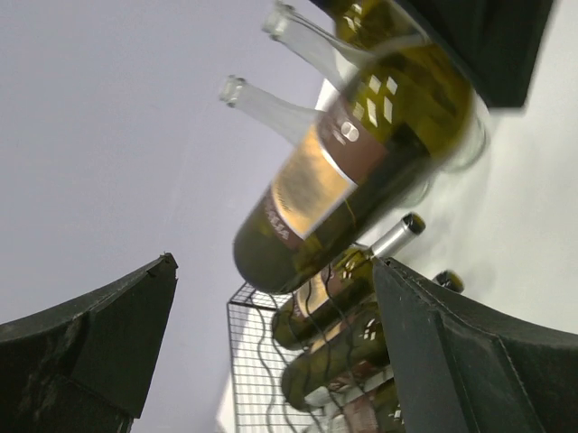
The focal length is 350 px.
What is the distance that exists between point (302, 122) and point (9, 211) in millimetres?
500

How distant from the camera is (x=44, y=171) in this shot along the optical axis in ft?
1.90

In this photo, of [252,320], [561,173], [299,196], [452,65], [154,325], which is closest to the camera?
[154,325]

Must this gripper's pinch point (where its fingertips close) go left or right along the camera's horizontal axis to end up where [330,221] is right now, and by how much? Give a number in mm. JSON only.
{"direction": "right", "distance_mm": 30}

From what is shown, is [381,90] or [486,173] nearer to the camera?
[381,90]

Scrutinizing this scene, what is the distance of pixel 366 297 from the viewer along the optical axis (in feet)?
1.54

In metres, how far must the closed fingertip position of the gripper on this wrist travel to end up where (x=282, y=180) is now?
0.09

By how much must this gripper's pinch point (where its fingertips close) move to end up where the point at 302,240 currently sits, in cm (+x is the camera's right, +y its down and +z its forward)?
(1.3, -0.6, 8.5)

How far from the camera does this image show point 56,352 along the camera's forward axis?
0.07 m

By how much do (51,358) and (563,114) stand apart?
0.47 metres

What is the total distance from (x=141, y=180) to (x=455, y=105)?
60.1 centimetres

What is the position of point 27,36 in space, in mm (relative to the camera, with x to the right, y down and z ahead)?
(-413, -289, 549)

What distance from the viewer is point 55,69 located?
572 millimetres

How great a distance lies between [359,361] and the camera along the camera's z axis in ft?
1.35

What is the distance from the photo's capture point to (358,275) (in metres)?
0.46

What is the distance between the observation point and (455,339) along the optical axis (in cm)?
7.6

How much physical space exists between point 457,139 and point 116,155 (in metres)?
0.60

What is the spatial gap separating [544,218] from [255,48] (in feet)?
2.06

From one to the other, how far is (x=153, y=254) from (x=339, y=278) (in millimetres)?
397

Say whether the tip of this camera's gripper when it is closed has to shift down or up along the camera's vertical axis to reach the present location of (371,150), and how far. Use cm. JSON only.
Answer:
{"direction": "up", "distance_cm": 5.7}

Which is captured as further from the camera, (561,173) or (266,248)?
(561,173)

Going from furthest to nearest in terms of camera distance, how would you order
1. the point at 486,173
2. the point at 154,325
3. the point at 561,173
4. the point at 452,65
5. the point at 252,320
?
the point at 252,320
the point at 486,173
the point at 561,173
the point at 452,65
the point at 154,325

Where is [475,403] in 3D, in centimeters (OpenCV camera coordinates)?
(3.6, 3.6, 6.8)

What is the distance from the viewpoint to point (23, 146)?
1.842 ft

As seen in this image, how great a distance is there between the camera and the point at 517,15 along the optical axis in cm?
13.6

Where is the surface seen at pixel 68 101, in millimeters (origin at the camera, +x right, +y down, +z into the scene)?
(-374, -200, 586)

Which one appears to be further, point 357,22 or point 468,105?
point 357,22
